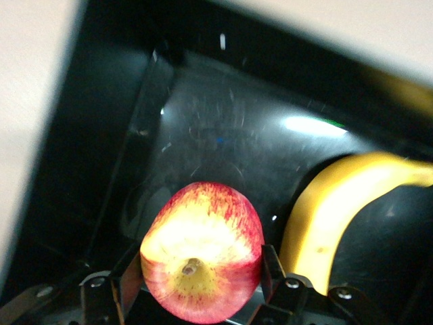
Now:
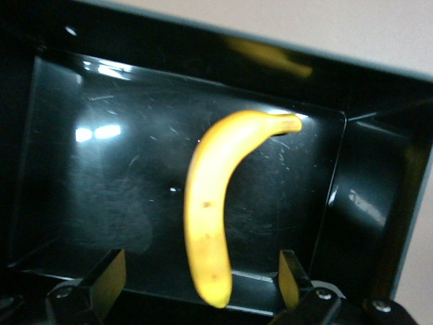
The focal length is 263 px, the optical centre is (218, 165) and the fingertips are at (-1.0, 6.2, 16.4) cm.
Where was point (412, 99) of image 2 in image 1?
out of view
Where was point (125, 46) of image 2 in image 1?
[267, 60]
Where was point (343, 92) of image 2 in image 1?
out of view
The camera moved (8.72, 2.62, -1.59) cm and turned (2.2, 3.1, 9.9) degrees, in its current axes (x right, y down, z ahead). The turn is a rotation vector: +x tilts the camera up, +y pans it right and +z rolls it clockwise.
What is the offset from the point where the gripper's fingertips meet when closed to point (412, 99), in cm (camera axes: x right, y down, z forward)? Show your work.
Same point in image 1: out of view, so can't triangulate
Depth by eye ~ 17.8 cm
Right of the camera ~ 13.3 cm
Down from the camera ~ -4.5 cm
From the fingertips = (right, down, depth) - fingertips = (13.3, -4.5, 17.8) - (-1.0, 6.2, 16.4) = (14.3, -10.7, 1.4) cm
Between the fingers? no
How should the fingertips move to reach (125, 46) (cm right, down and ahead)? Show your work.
Same point in image 1: (267, 60)
Lens distortion: small
Without the rotation = (267, 60) rotated by (-2.2, -3.1, -9.9) degrees = (234, 67)
Shift in x = 234 - 125 = 109 px
Pixels from centre = 234 - 218 = 16 px
Depth = (focal length * move right - pixels from centre * move ahead) / shift = (263 * 8.72 - 16 * (-1.59)) / 109 = (2293.36 - (-25.44)) / 109 = 2318.8 / 109 = 21.3 cm
Right of the camera = (x - centre x) * depth / focal length = (125 - 218) * 21.3 / 263 = -7.5 cm
Down from the camera = (y - centre y) * depth / focal length = (46 - 165) * 21.3 / 263 = -9.6 cm
From the fingertips = (right, down, depth) - fingertips = (-7.5, -9.6, 21.3) - (-1.0, 6.2, 16.4) = (-6.5, -15.8, 4.9) cm
Between the fingers? no
